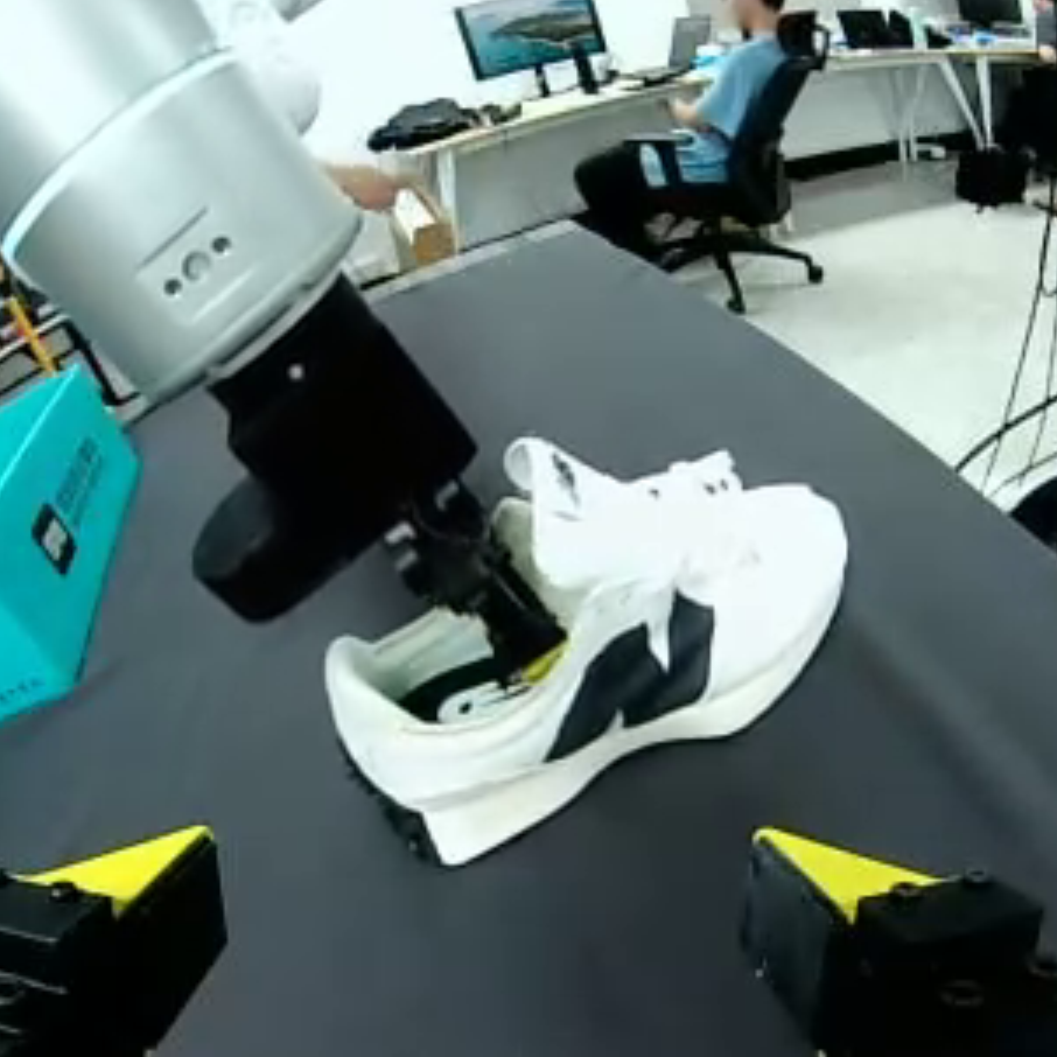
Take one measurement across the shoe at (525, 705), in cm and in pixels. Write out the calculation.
True span: about 23.9 cm
Edges: (409, 833), (735, 476)
Span in the image = sqrt((735 - 409)^2 + (833 - 476)^2) = 483 px
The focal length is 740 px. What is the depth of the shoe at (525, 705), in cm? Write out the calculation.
Depth = focal length * true span / span in the image = 740 * 23.9 / 483 = 36.6 cm
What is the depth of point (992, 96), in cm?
273.4
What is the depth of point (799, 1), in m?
2.64
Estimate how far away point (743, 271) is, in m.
2.57
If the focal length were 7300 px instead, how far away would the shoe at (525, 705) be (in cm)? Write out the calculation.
Depth = focal length * true span / span in the image = 7300 * 23.9 / 483 = 361.2 cm
